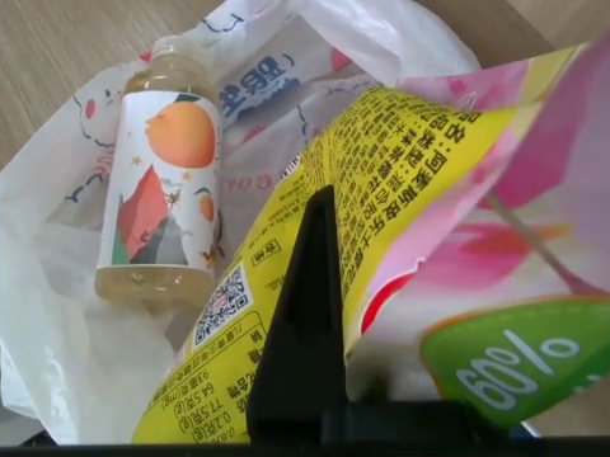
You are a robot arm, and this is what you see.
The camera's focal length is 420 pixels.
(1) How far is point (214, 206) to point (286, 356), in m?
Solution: I'd say 0.182 metres.
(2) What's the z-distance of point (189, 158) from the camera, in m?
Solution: Depth: 0.240 metres.
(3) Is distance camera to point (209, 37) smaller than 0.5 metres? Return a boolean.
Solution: true
